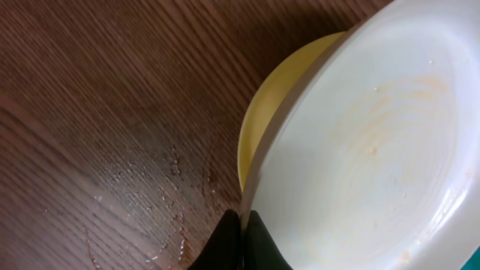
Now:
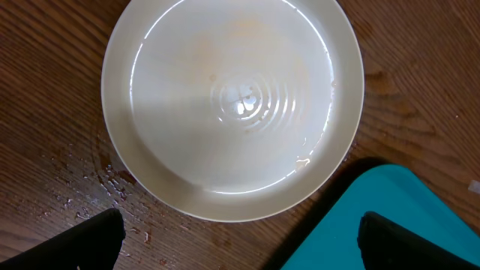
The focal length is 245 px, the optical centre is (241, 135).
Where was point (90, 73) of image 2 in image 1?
[224, 100]
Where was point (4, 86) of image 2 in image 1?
[156, 97]
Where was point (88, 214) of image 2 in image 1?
[184, 219]
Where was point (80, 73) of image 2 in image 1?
[216, 99]
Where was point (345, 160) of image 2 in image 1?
hidden
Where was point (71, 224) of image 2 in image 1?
[167, 224]
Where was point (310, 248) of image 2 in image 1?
out of view
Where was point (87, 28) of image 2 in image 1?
[233, 63]
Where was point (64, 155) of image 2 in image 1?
[181, 164]
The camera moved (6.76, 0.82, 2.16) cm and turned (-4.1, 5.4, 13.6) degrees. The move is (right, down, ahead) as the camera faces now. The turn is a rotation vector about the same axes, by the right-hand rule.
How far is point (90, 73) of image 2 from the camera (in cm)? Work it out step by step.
Match in image 1: (224, 100)
Lens distortion: small
Without the rotation = (224, 100) rotated by (4.1, -5.4, -13.6) degrees = (190, 89)
Shift in x = 190 − 90 = 100 px
Pixels from centre = 190 − 241 = -51 px
Depth = (focal length × move right − pixels from centre × move ahead) / shift = (245 × 6.76 − (-51) × 2.16) / 100 = (1656.2 − (-110.16)) / 100 = 1766.36 / 100 = 17.7 cm
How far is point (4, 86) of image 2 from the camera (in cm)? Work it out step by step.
Match in image 1: (156, 97)
Lens distortion: small
Without the rotation = (156, 97) rotated by (4.1, -5.4, -13.6) degrees = (119, 102)
Shift in x = 119 − 4 = 115 px
Pixels from centre = 119 − 241 = -122 px
Depth = (focal length × move right − pixels from centre × move ahead) / shift = (245 × 6.76 − (-122) × 2.16) / 115 = (1656.2 − (-263.52)) / 115 = 1919.72 / 115 = 16.7 cm
